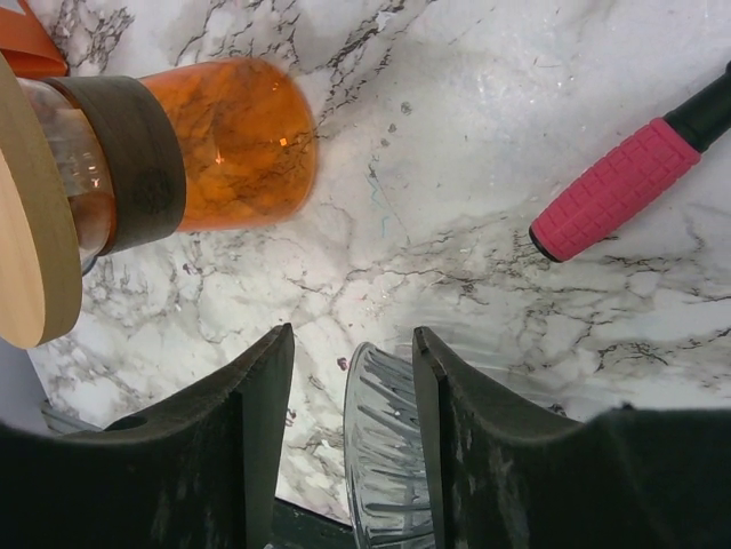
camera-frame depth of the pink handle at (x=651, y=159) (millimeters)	137
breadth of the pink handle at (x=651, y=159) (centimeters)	2.1
